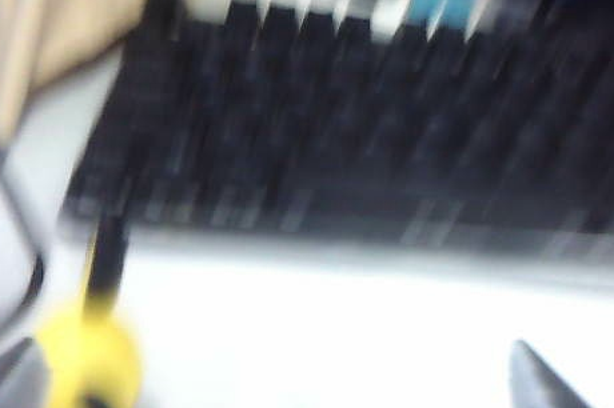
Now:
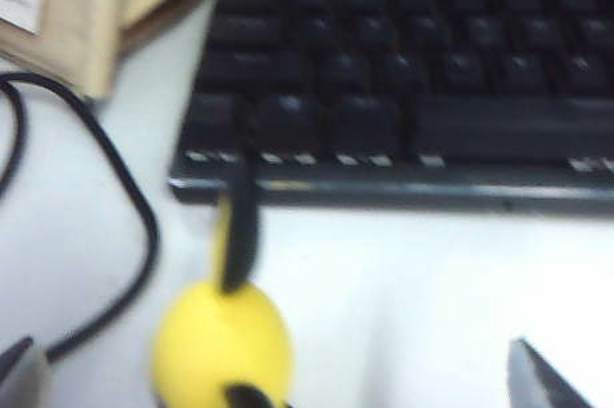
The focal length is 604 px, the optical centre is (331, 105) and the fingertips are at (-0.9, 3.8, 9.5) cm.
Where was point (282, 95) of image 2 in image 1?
[167, 161]
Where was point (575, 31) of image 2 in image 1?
[417, 128]
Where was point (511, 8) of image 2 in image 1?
[370, 104]
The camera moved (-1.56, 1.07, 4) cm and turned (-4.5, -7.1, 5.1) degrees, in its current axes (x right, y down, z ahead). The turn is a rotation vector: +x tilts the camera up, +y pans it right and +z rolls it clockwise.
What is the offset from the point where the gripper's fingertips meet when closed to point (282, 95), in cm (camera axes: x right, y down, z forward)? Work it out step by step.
In image 1: (167, 161)
Lens distortion: small
Without the rotation = (167, 161) rotated by (4.5, 7.1, -5.1) degrees = (249, 123)
Parallax in x = 249 - 282 = -33 px
Pixels from centre = 249 - 331 = -82 px
Depth = (focal length * move right - pixels from centre * move ahead) / parallax = (604 * (-1.56) - (-82) * 4) / (-33) = (-942.24 - (-328)) / (-33) = -614.24 / (-33) = 18.6 cm
Right of the camera = (x - centre x) * depth / focal length = (282 - 331) * 18.6 / 604 = -1.5 cm
Down from the camera = (y - centre y) * depth / focal length = (95 - 105) * 18.6 / 604 = -0.3 cm
From the fingertips = (right, down, depth) - fingertips = (-1.5, -0.3, 18.6) - (-0.9, 3.8, 9.5) = (-0.6, -4.1, 9.1) cm
Between the fingers? no
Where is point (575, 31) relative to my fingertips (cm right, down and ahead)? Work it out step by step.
In image 1: (417, 128)
Lens distortion: small
Without the rotation = (417, 128) rotated by (4.5, 7.1, -5.1) degrees = (495, 69)
Parallax in x = 495 - 575 = -80 px
Pixels from centre = 495 - 331 = 164 px
Depth = (focal length * move right - pixels from centre * move ahead) / parallax = (604 * (-1.56) - 164 * 4) / (-80) = (-942.24 - 656) / (-80) = -1598.24 / (-80) = 20.0 cm
Right of the camera = (x - centre x) * depth / focal length = (575 - 331) * 20.0 / 604 = 8.1 cm
Down from the camera = (y - centre y) * depth / focal length = (31 - 105) * 20.0 / 604 = -2.5 cm
From the fingertips = (right, down, depth) - fingertips = (8.1, -2.5, 20.0) - (-0.9, 3.8, 9.5) = (9.0, -6.3, 10.5) cm
Between the fingers? no
